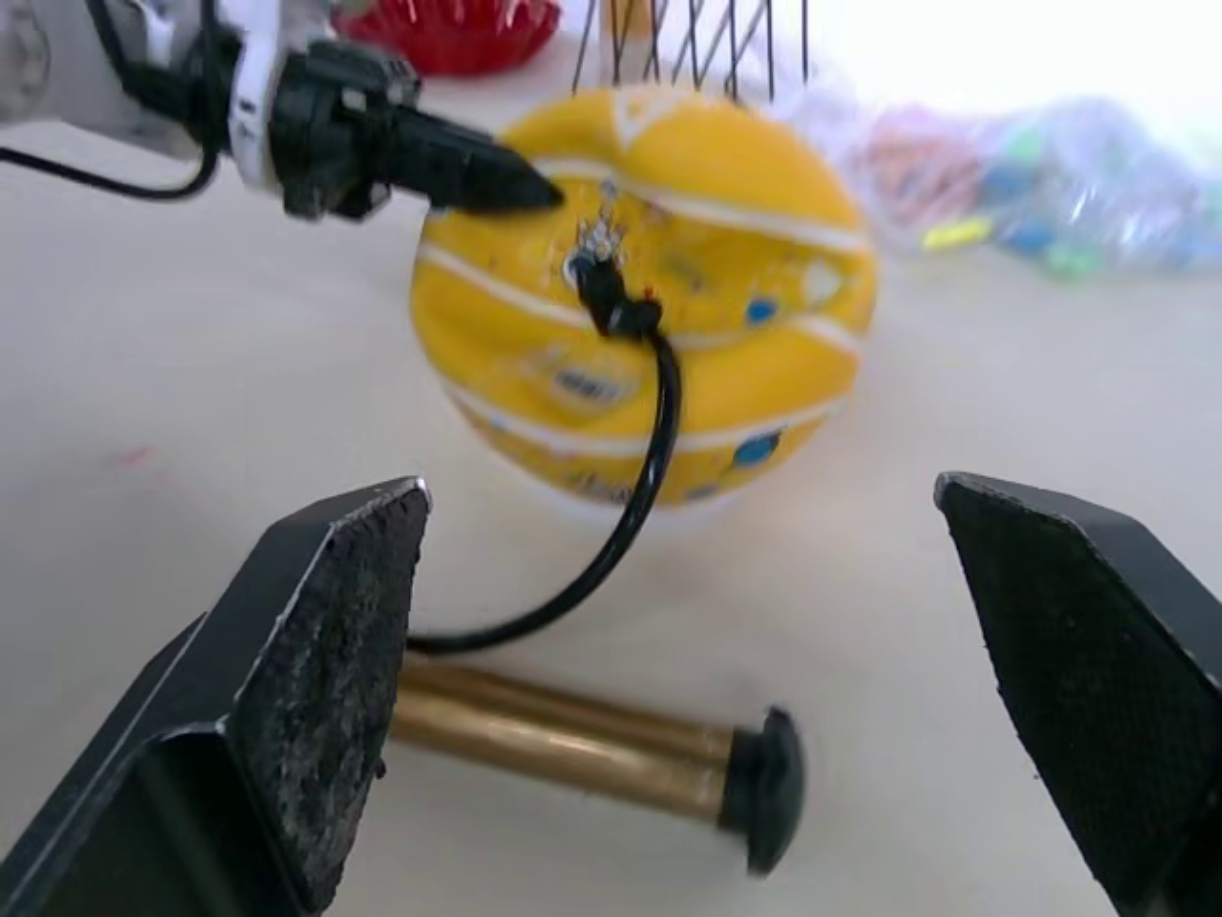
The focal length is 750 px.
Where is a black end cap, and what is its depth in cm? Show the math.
Pixel: (766, 774)
Opposite edges: (750, 870), (779, 708)
Span in the image = sqrt((779 - 750)^2 + (870 - 708)^2) = 165 px
True span: about 4.9 cm
Distance from the camera = focal length * true span / span in the image = 750 * 4.9 / 165 = 22.3 cm
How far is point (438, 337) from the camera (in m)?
0.31
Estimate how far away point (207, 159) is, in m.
0.29
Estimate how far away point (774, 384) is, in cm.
26.2
